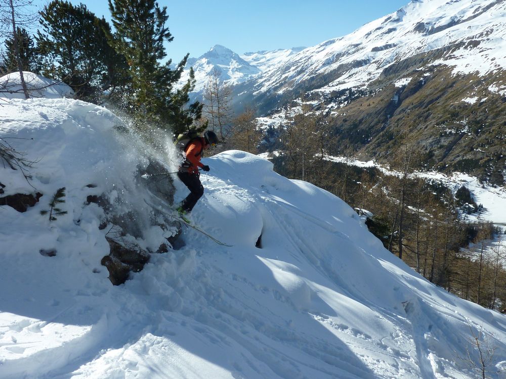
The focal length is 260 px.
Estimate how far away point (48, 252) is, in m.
5.281
